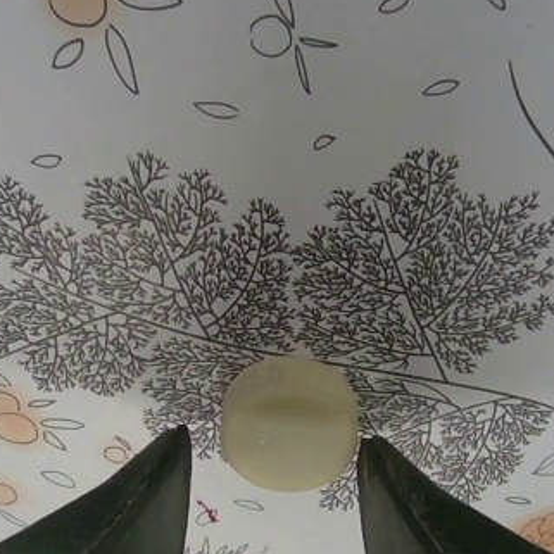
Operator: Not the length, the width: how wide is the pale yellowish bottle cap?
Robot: Around 0.028 meters
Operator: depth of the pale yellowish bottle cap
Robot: Around 0.136 meters
